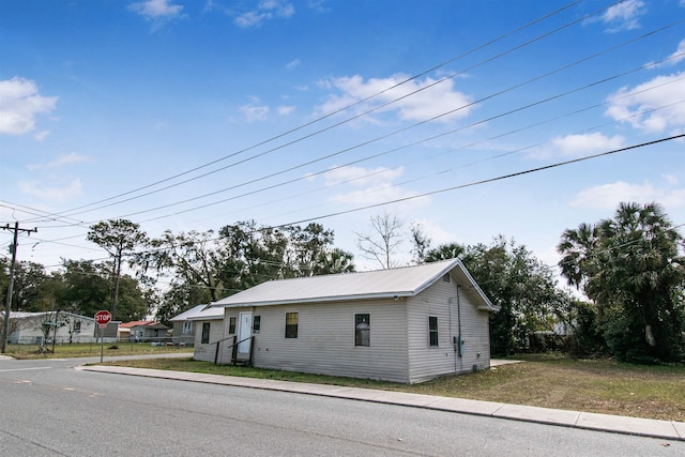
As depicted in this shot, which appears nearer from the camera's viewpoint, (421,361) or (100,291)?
(421,361)

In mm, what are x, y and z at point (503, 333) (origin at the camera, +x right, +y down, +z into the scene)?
(10155, 6613, 27797)

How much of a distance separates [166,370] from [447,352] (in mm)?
11001

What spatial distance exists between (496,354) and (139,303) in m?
51.8

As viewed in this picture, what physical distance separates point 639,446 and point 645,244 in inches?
709

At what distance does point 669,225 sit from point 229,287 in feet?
134

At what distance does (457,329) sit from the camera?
17.8m

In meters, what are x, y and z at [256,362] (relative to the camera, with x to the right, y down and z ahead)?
(-3.77, 5.86, 19.30)

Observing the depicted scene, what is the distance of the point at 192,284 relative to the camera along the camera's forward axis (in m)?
51.6

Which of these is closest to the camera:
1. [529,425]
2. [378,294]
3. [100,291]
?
[529,425]

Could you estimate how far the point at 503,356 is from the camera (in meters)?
27.2

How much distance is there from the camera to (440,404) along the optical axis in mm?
10055

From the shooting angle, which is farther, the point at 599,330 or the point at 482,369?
the point at 599,330

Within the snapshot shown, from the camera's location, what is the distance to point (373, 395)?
1132 cm

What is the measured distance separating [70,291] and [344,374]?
186ft

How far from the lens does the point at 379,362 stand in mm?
14898

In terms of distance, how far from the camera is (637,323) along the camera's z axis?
69.9 feet

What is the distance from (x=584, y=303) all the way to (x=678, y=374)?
34.4ft

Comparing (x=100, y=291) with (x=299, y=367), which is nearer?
(x=299, y=367)

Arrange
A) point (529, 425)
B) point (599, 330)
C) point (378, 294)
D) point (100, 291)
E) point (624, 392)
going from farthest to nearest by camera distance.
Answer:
point (100, 291) > point (599, 330) > point (378, 294) > point (624, 392) > point (529, 425)

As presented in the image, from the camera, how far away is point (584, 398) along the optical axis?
35.9 feet

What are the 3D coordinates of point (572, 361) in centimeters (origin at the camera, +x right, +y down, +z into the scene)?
(1215, 703, 2334)

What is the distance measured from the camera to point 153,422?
750cm
